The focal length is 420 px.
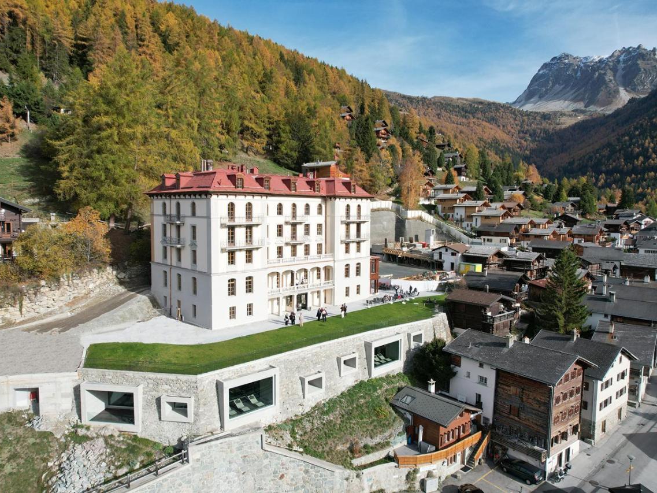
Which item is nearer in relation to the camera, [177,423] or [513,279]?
[177,423]

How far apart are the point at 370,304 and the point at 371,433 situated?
1390cm

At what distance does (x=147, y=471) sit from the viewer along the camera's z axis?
21.6 metres

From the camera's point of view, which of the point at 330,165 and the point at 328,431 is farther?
the point at 330,165

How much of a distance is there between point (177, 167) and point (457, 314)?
3321cm

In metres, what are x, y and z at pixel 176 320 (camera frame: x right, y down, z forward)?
(-12.26, 5.97, 34.16)

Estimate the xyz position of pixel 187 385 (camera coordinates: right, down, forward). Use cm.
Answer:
(-799, 785, 2398)

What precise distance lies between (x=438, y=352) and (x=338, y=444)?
1184 cm

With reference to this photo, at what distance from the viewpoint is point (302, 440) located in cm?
2655

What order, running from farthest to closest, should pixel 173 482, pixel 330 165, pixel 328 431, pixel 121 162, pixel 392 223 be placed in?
pixel 392 223 > pixel 330 165 > pixel 121 162 > pixel 328 431 > pixel 173 482

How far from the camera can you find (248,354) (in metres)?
26.4

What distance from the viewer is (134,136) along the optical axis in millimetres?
39937

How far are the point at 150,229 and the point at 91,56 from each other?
48.6 meters

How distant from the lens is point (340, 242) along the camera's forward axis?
40858 millimetres

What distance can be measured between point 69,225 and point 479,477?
116ft

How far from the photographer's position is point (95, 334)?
2924 centimetres

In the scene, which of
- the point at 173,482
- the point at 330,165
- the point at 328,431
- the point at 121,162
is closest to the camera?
the point at 173,482

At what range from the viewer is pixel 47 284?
102 ft

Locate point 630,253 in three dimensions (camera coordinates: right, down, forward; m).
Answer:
(45.73, 1.05, 64.91)

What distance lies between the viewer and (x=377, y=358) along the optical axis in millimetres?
34418

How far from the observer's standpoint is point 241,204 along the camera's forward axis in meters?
32.9

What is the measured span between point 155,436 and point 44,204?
3099 cm

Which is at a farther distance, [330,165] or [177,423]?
[330,165]
